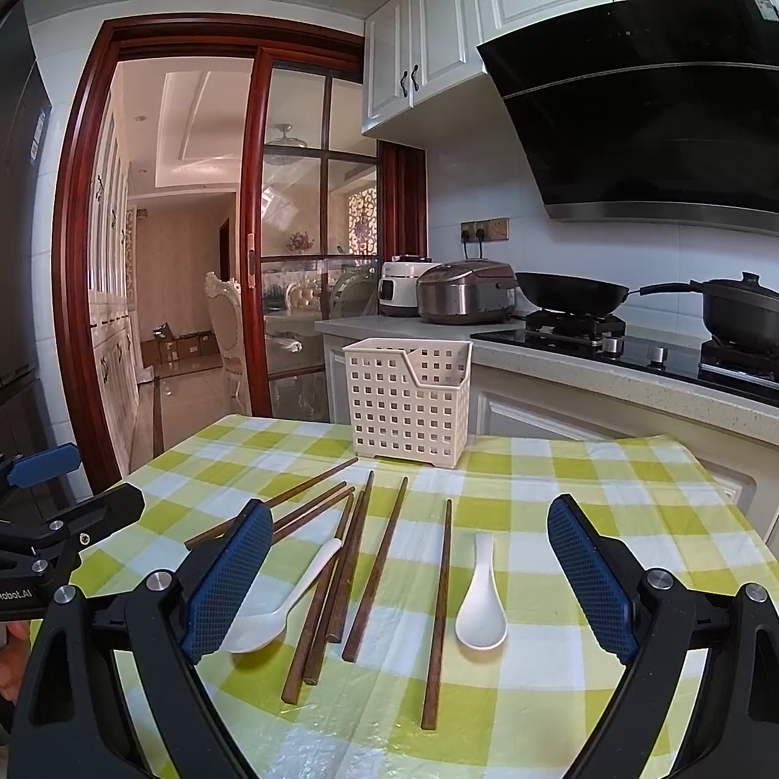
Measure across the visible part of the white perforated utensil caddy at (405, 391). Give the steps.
Actual size ~ 16.1 cm
Opposite edges: (403, 457), (407, 339)
Size in the image = sqrt((407 - 403)**2 + (457 - 339)**2) = 118 px
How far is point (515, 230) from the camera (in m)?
1.296
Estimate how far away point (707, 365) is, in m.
0.582
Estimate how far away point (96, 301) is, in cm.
133.1
